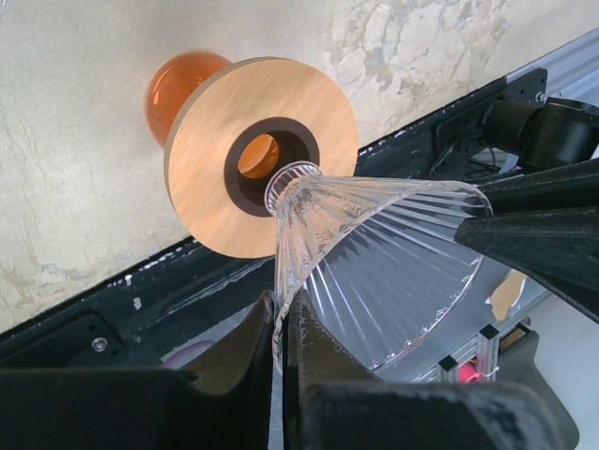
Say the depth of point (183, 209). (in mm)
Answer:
220 mm.
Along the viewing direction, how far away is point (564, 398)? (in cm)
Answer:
221.0 cm.
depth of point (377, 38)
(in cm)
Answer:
39.3 cm.
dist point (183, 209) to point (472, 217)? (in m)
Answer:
0.146 m.
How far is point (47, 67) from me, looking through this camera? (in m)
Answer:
0.278 m.
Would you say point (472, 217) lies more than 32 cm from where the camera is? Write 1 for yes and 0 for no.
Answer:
0
